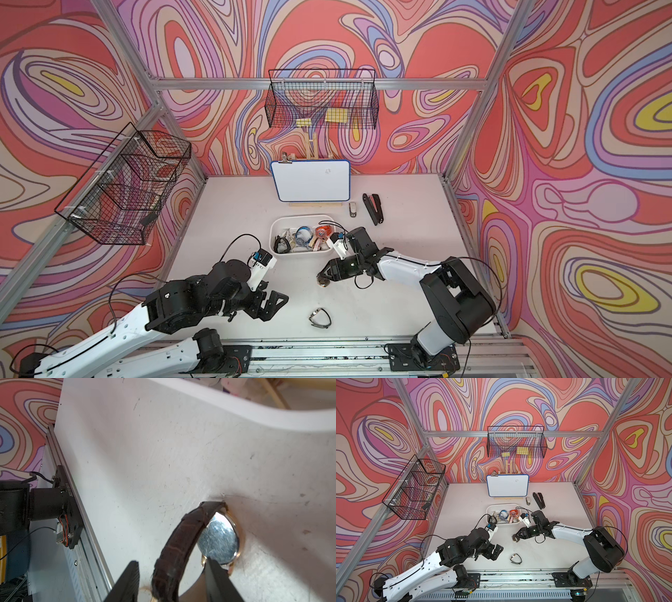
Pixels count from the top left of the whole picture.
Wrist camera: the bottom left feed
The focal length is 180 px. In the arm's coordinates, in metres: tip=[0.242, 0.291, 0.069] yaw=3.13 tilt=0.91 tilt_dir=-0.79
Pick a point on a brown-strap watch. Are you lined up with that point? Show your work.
Brown-strap watch: at (220, 541)
Spot straight below the gripper: (176, 569)
Error right in the image ≈ -0.001 m
Error up in the image ≈ 0.005 m
Image right, in the arm's axes = (cos(yaw), sin(yaw)) = (cos(3.13), sin(3.13)) = (-1.000, 0.012)
Image up, in the arm's axes = (-sin(yaw), cos(yaw)) = (-0.012, -1.000)
Move = error right · image right + error up · image up = -0.001 · (-1.000, 0.012) + 0.005 · (-0.012, -1.000) = (0.001, -0.005) m
New position = tip + move = (0.242, 0.291) + (0.001, -0.005) = (0.243, 0.286) m
Length of the move = √(0.001² + (-0.005)²) = 0.005 m
Lined up (within 0.02 m)? 0.005 < 0.02, so yes
